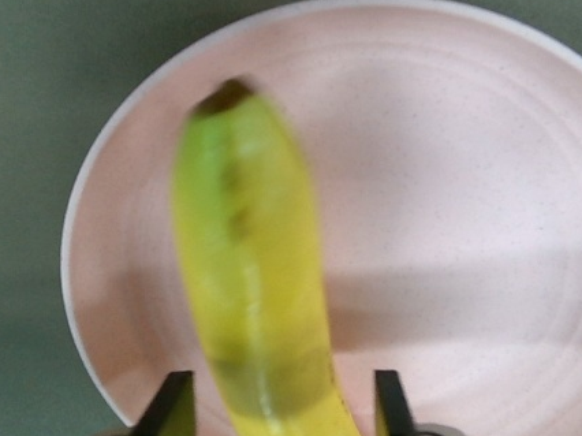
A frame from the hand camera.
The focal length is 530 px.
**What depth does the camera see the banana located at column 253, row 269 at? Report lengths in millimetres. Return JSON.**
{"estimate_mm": 127}

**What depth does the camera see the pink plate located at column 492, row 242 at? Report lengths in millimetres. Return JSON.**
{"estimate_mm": 175}

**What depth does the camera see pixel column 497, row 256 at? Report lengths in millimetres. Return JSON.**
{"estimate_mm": 177}

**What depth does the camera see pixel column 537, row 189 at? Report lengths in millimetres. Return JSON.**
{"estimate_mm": 164}

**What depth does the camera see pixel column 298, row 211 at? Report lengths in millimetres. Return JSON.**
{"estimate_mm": 131}

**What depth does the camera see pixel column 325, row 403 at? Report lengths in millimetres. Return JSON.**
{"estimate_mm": 143}

